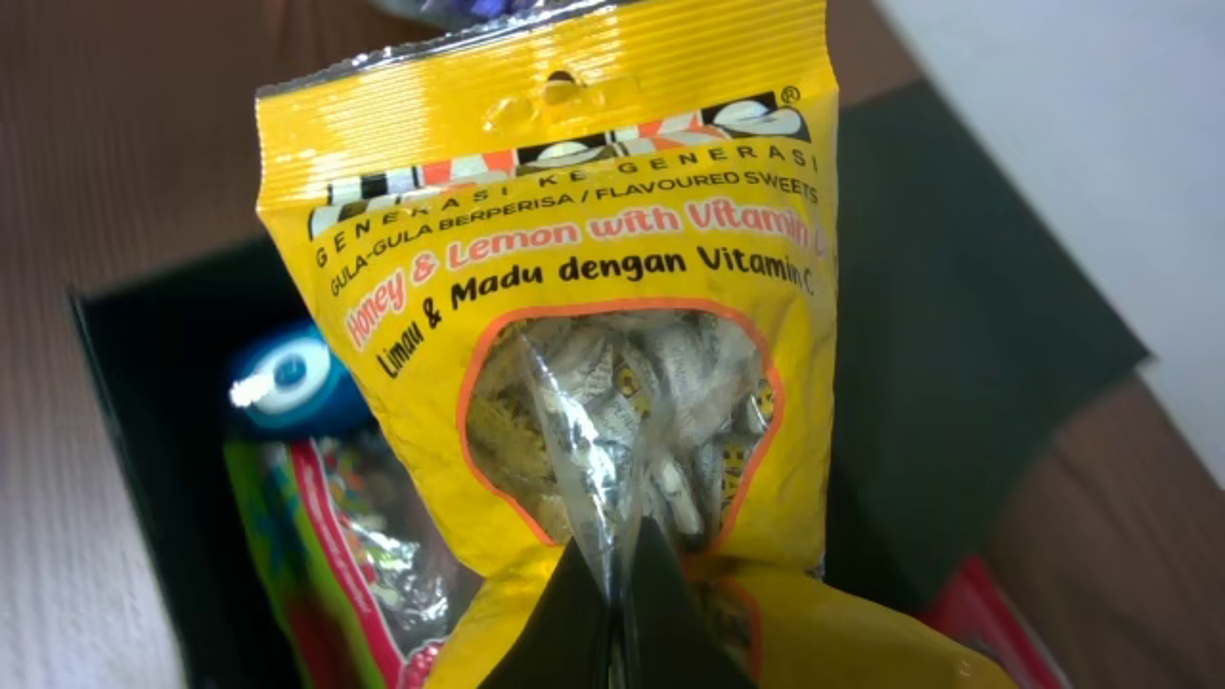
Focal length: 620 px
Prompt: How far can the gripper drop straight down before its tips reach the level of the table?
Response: 16.5 cm

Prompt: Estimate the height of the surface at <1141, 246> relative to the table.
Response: 2.1 cm

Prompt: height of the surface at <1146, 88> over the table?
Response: 6.3 cm

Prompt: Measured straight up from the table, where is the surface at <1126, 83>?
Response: 5.9 cm

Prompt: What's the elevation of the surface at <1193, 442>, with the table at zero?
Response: 0.0 cm

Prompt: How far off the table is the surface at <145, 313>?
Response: 6.7 cm

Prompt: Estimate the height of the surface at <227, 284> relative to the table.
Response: 6.1 cm

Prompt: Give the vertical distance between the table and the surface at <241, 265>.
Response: 6.6 cm

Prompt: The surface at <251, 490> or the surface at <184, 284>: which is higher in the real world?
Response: the surface at <184, 284>

